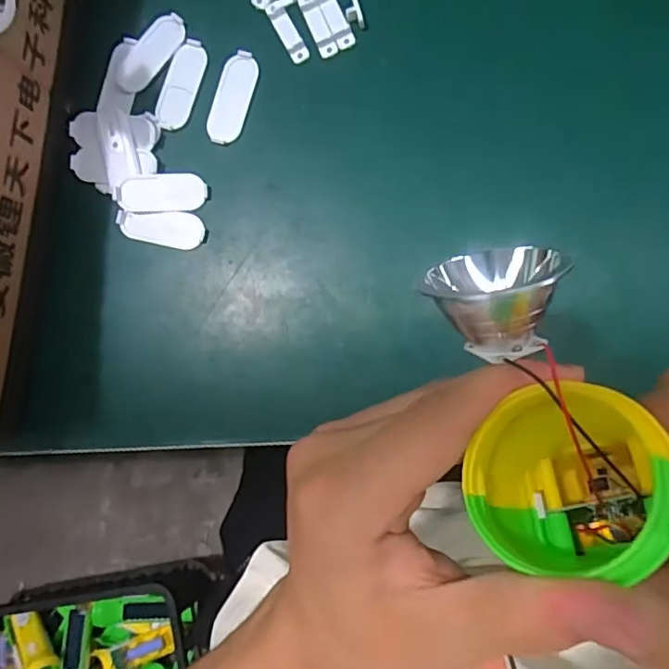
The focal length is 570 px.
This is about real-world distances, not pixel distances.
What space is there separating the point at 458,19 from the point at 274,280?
6.92 inches

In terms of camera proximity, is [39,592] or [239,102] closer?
[239,102]

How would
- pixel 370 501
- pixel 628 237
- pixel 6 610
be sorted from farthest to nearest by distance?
pixel 6 610, pixel 628 237, pixel 370 501

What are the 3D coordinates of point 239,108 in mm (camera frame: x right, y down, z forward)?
(-52, -124, 314)

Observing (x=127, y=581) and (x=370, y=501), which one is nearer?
(x=370, y=501)

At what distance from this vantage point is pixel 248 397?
31.5 cm

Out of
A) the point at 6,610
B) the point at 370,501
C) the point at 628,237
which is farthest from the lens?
the point at 6,610

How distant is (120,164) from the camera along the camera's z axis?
1.046 feet

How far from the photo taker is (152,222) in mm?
319

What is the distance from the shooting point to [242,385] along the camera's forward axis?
0.32 metres

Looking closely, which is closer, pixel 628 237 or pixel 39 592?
pixel 628 237

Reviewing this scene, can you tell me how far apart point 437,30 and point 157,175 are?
17.4 centimetres

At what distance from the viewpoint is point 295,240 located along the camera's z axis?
1.008 feet

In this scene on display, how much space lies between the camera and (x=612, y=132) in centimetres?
29.8

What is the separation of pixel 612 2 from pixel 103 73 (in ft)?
0.92

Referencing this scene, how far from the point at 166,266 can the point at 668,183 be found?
265mm

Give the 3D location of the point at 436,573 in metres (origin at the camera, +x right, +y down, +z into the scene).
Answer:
(0.029, 0.066, 0.159)

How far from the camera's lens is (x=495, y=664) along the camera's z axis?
0.829ft

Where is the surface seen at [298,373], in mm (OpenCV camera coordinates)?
(-19, 21, 305)

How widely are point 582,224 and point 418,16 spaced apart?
0.14m

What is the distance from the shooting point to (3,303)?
0.952 feet

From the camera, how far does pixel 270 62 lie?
313mm

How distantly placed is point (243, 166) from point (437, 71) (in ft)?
0.39
